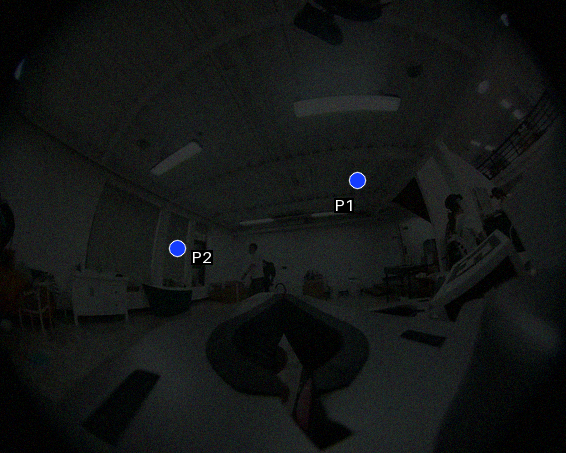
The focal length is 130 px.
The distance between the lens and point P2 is 3.16 m.
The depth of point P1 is 2.80 m.
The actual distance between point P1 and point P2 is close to 5.03 m.
